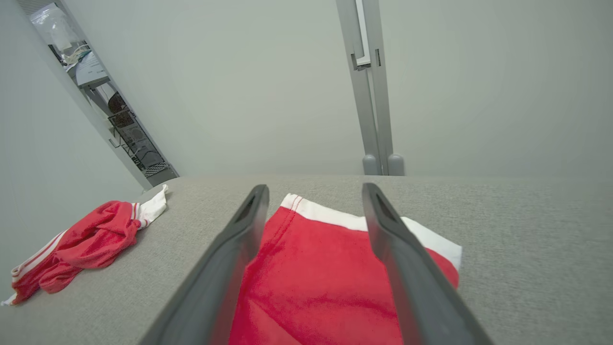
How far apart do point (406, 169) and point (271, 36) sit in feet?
1.59

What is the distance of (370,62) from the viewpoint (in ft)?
1.72

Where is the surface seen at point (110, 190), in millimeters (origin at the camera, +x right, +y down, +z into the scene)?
(-686, 69, 812)

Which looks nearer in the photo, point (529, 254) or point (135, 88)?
point (529, 254)

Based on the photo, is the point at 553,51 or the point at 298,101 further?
the point at 298,101

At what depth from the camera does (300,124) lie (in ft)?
2.28

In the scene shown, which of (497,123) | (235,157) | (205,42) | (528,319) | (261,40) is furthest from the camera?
(235,157)

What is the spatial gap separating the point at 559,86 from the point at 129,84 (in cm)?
127.3

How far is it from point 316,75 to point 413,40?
0.23 meters

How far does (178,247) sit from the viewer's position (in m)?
0.34

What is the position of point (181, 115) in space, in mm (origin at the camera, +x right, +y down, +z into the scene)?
(-476, -211, 892)

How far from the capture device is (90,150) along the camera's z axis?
757mm

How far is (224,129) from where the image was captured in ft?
2.75

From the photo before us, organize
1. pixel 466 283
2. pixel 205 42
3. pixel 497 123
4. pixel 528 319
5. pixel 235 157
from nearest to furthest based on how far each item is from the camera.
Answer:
pixel 528 319, pixel 466 283, pixel 497 123, pixel 205 42, pixel 235 157

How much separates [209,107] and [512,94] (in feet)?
2.67

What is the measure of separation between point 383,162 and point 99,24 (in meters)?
1.06

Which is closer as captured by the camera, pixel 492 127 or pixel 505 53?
pixel 505 53

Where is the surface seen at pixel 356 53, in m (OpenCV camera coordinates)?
(0.110, -0.261, 0.525)

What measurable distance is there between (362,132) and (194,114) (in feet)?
2.00

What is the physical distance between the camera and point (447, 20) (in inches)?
16.72

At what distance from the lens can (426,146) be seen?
22.74 inches

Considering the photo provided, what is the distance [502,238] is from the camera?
0.22 meters

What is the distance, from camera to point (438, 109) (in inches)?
20.38
